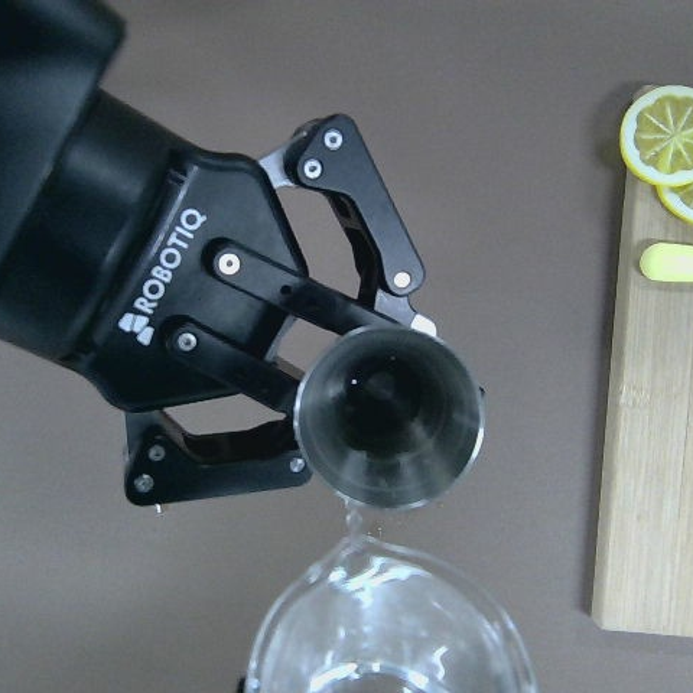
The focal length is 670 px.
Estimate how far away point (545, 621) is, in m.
0.426
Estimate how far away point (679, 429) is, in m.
0.399
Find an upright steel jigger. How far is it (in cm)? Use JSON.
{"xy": [389, 416], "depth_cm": 20.7}
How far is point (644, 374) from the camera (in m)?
0.399
